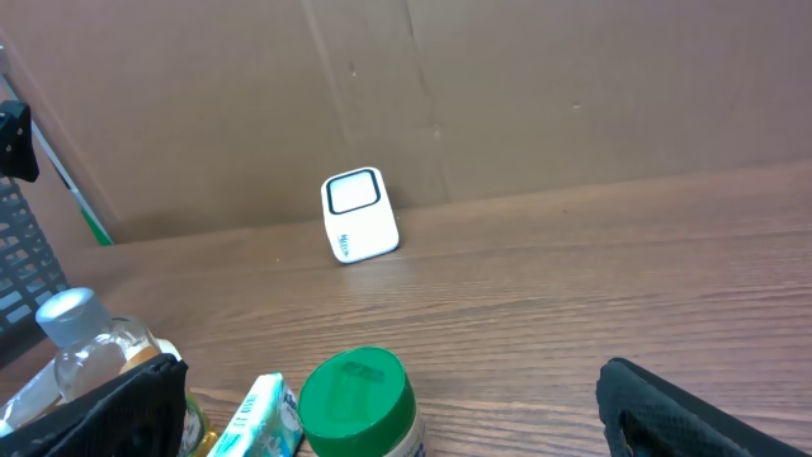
**Question:** Approach-axis distance from fingertips to the green screw lid, please. Answer in inches. Number only.
**Answer:** 3.8

**Question:** Which way is the green screw lid, left or right of the gripper jaws?
**Answer:** left

**Question:** In the wrist camera's image, what's the vertical gap between the green screw lid and the gripper's pointing direction, in inches? Number only. Use signs: + is up.
**Answer:** -4.4

